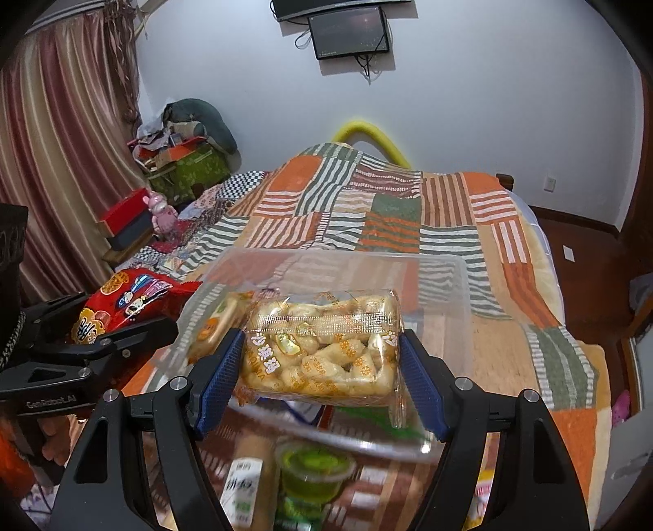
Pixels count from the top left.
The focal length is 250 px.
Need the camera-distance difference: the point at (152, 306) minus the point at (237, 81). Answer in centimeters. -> -108.4
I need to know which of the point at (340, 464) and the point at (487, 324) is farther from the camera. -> point at (487, 324)
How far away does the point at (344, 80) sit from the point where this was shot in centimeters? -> 108.7
